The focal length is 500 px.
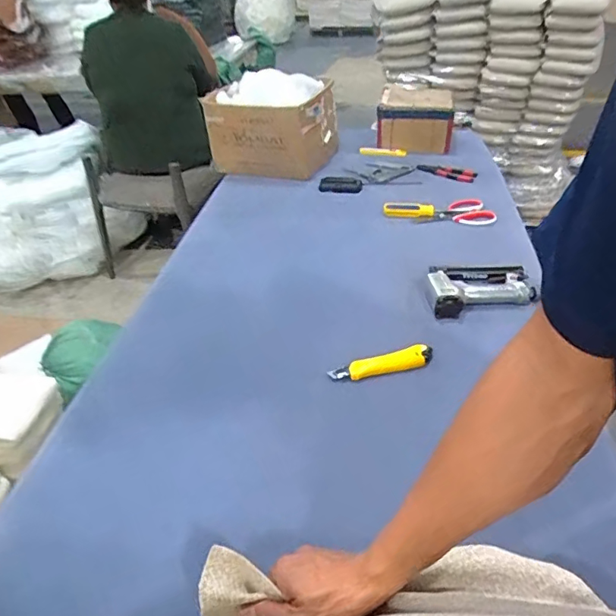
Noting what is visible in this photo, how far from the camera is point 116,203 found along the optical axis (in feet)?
6.984

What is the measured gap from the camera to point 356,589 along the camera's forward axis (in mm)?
406

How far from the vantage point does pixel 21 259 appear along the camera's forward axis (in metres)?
2.311

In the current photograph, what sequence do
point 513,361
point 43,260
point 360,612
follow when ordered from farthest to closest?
point 43,260
point 360,612
point 513,361

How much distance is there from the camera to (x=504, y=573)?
1.537 ft

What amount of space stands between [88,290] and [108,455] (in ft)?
6.164

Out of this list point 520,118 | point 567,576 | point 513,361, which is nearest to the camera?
point 513,361

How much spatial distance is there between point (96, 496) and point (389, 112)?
1.202 m

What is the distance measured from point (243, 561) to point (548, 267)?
36.1cm

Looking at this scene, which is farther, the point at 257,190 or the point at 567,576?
the point at 257,190

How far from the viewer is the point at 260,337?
3.284 ft

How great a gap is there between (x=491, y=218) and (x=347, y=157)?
0.492 meters

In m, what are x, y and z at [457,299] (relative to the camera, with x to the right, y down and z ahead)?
(0.259, -0.015, 0.863)

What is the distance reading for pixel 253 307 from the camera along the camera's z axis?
1048mm

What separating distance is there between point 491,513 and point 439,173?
1.108 m

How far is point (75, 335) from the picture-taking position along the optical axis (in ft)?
4.623

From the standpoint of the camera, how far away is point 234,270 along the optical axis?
110.0cm

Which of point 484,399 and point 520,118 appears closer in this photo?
point 484,399

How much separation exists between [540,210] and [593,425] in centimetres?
227.7

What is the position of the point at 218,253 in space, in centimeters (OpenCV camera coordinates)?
(-20.2, -12.3, 112.5)

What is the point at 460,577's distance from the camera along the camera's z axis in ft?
1.546

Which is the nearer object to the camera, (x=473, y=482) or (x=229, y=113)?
(x=473, y=482)

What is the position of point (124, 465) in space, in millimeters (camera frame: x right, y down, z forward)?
(-248, 213, 675)
